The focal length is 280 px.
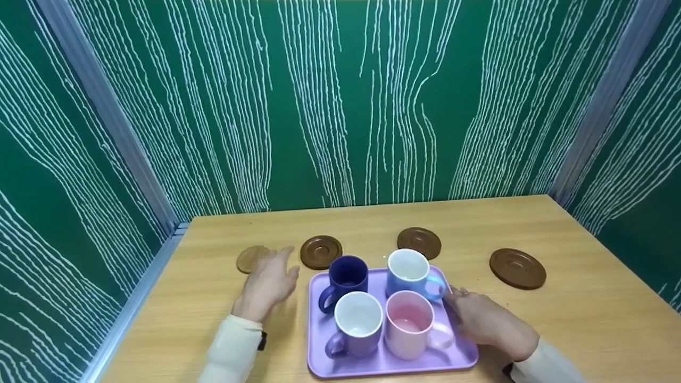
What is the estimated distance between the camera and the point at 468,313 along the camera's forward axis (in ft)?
1.589

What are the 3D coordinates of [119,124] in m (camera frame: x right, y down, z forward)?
(-0.520, -0.174, 0.700)

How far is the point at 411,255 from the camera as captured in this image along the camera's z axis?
1.866ft

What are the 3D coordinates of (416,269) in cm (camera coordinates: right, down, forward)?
(17.6, 14.9, 55.1)

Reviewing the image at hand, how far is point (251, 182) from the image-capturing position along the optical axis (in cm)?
82.7

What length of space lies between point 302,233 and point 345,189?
0.598 ft

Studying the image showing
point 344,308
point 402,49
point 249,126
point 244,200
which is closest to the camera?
point 344,308

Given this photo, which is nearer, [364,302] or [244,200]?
[364,302]

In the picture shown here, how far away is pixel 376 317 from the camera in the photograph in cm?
46.4

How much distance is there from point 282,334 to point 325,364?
10.6 centimetres

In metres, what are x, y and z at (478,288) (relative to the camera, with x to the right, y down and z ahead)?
(0.330, 0.206, 0.613)

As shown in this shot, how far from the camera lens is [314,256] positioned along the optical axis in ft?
2.337

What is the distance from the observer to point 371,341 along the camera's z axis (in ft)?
1.604

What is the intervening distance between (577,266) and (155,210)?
1.098 m

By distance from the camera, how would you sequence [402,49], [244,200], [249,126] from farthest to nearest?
[244,200], [249,126], [402,49]

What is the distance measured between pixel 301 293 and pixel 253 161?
0.379 metres

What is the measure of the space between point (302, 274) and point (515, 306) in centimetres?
45.6

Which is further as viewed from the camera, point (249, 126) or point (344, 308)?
point (249, 126)

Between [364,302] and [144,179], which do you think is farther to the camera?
[144,179]

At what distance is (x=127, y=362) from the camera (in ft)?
1.729

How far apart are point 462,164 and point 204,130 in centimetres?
71.8

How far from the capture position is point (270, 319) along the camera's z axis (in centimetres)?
59.0

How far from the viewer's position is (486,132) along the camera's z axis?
74.7 cm
